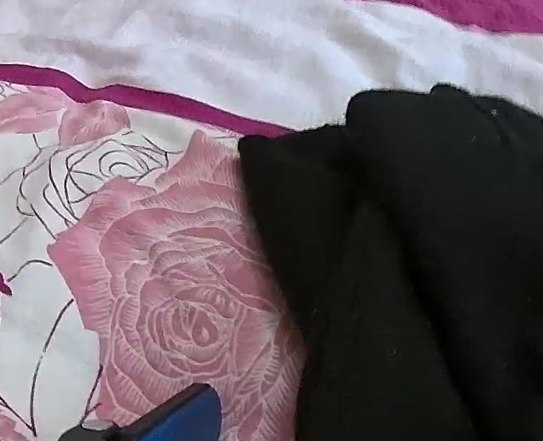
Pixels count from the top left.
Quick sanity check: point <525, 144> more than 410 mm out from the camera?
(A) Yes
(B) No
B
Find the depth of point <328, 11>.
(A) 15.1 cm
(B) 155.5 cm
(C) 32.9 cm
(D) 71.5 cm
C
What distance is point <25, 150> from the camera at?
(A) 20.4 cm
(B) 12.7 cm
A
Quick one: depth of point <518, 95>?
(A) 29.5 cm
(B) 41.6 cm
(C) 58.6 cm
A
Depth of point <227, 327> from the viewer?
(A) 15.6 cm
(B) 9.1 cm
A
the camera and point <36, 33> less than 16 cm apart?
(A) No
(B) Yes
A
